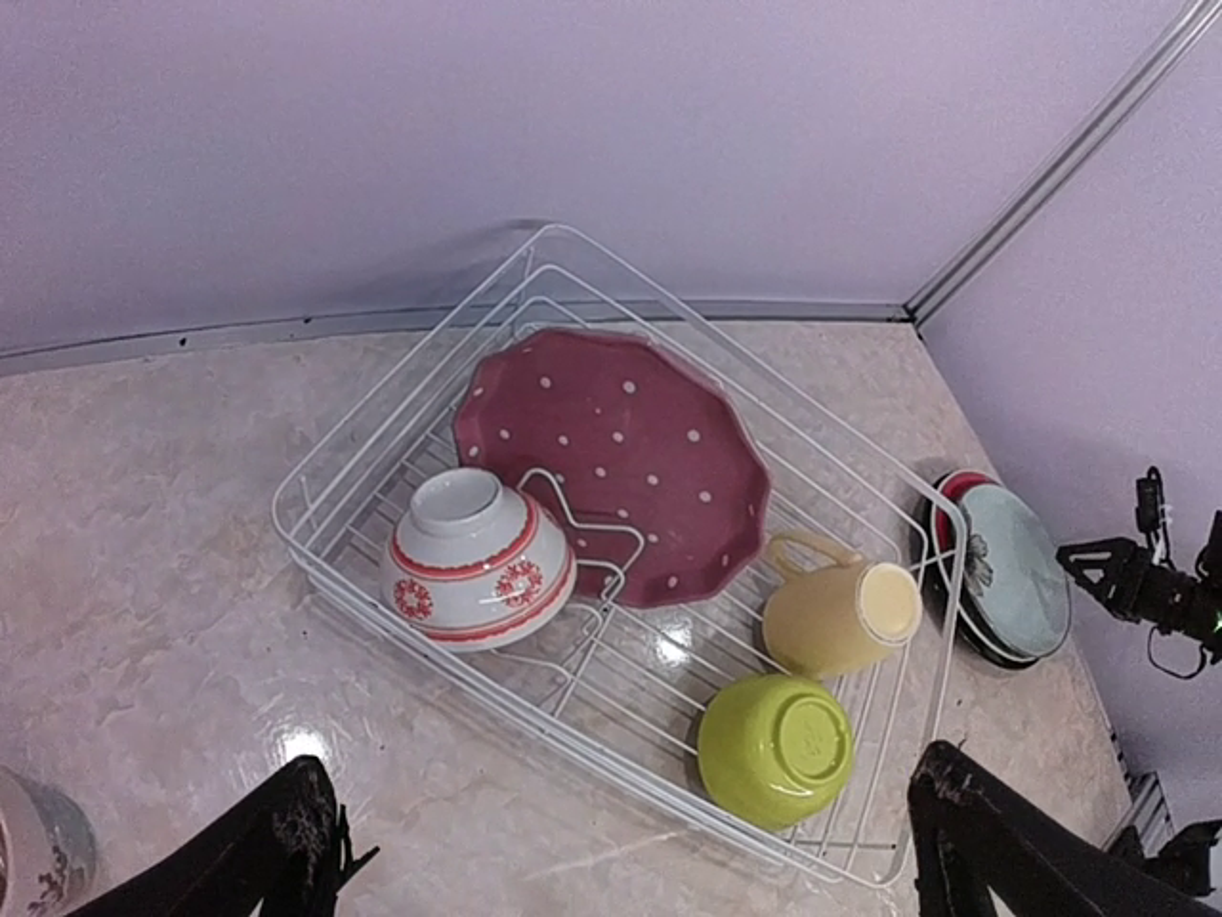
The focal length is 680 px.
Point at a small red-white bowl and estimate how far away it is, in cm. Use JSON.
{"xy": [478, 562], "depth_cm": 32.5}
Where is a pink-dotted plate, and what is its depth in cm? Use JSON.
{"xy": [646, 447], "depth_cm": 37.8}
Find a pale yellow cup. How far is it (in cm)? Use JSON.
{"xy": [842, 616], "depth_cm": 40.6}
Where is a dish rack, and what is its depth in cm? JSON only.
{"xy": [613, 682], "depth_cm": 43.9}
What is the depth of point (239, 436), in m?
0.419
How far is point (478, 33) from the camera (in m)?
0.341
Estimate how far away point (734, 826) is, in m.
0.386
